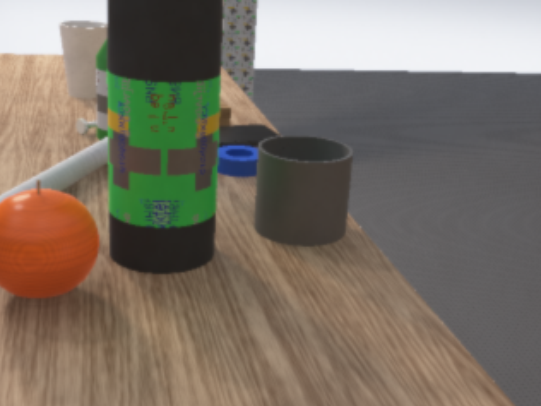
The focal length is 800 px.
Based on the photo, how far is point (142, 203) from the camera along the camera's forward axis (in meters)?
0.623

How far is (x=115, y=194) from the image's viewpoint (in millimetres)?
637

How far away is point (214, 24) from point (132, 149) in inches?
4.45

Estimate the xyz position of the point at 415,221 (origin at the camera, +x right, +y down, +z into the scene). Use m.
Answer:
(0.533, 0.069, 2.939)

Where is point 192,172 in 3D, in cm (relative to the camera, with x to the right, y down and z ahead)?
(-6.0, -2.4, 62.3)

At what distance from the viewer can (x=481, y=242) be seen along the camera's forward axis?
2.788 metres

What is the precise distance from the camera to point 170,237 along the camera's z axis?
2.079 feet

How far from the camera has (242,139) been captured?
992 mm

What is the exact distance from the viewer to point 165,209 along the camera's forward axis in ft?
2.049

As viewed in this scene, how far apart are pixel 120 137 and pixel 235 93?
0.668 metres

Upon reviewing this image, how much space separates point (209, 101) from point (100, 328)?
0.614ft

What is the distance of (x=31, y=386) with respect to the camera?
490 millimetres

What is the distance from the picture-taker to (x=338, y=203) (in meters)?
0.710

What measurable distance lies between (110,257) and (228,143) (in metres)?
0.341

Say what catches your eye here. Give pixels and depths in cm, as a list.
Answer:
- bottle [163,81]: 58.9 cm
- mug [302,189]: 69.2 cm
